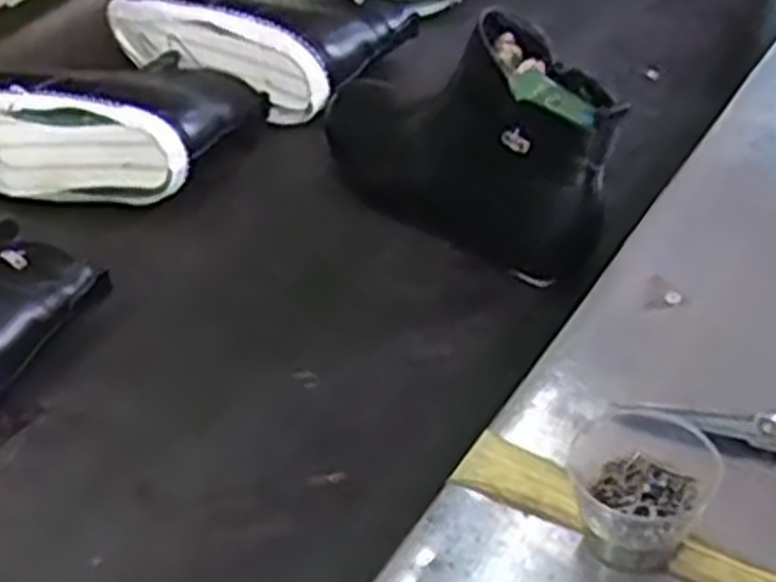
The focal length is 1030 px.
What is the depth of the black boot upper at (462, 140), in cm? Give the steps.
Opposite edges: (333, 98), (601, 232)
Real size ≈ 19.9 cm
Size in pixels = √((601 - 333)² + (232 - 98)²) = 300 px
Depth = focal length · real size / size in pixels = 1030 · 19.9 / 300 = 68.3 cm
